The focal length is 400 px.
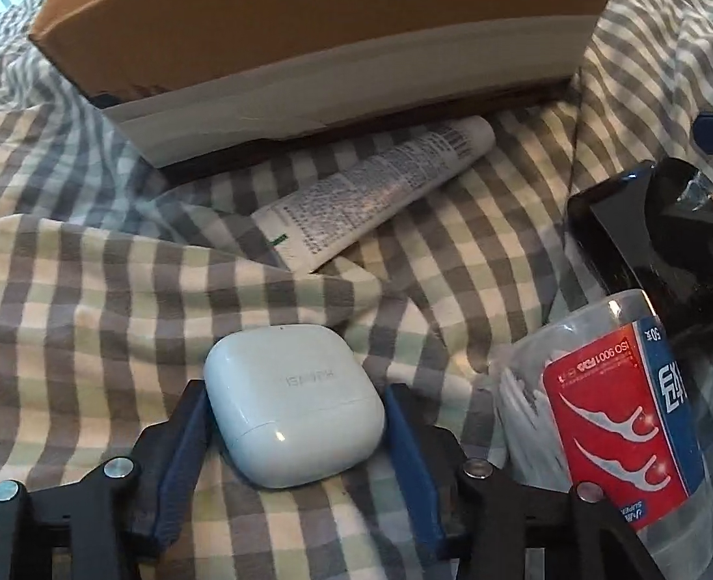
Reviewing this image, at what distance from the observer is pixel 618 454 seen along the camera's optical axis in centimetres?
7.4

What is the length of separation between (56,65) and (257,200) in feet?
0.315

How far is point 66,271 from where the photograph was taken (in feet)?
0.347

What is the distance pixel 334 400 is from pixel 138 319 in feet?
0.205

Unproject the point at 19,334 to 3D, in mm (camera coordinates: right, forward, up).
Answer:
(-95, 83, -13)

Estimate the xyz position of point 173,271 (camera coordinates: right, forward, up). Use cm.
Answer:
(-5.8, 11.7, 0.6)

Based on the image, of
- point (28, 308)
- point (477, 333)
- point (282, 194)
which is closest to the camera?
point (28, 308)

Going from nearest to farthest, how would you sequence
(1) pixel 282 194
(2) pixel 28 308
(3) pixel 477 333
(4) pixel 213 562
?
(4) pixel 213 562 < (2) pixel 28 308 < (3) pixel 477 333 < (1) pixel 282 194

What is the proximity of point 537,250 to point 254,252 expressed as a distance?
0.356 ft

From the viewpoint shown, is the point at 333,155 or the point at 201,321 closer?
the point at 201,321

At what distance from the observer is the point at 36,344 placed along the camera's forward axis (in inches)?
3.34

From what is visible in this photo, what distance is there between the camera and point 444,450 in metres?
0.086

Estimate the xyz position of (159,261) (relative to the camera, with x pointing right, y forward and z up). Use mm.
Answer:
(-63, 117, 9)

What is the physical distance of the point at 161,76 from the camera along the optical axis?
10.5 centimetres

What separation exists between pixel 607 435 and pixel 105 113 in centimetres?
18.1

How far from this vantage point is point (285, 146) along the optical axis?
0.162m

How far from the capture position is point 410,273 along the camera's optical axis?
0.142 meters

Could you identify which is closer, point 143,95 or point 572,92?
point 143,95

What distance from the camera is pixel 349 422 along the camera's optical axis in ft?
0.318

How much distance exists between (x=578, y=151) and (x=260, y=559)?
7.68 inches

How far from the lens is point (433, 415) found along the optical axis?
10.9 cm

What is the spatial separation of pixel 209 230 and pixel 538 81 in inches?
6.45
